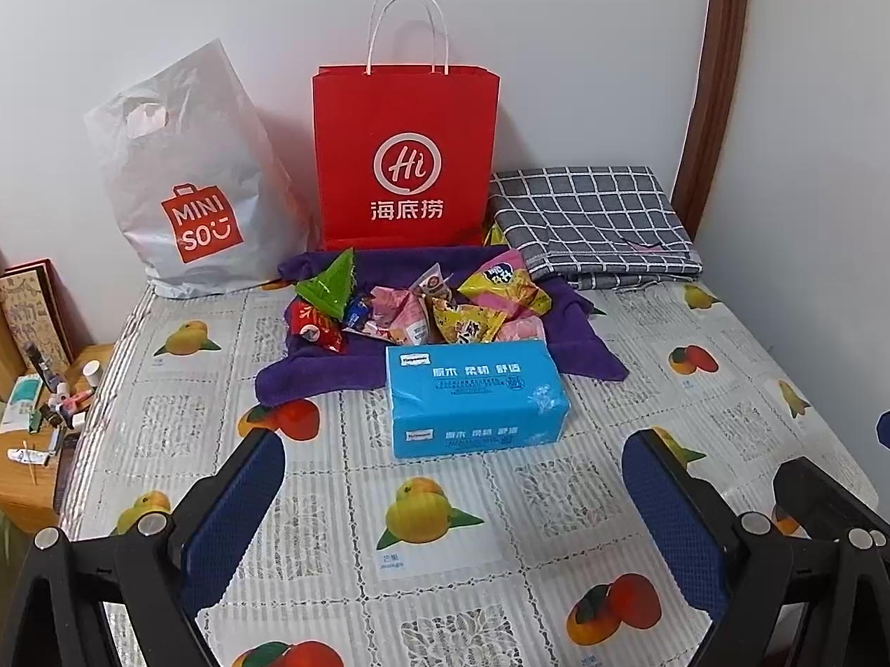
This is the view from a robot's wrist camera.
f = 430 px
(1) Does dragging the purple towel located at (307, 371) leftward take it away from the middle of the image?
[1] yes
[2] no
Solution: [1] yes
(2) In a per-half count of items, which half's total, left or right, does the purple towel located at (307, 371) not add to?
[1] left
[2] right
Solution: [2] right
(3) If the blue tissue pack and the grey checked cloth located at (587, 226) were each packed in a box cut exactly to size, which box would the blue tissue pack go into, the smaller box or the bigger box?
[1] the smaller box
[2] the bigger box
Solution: [1] the smaller box
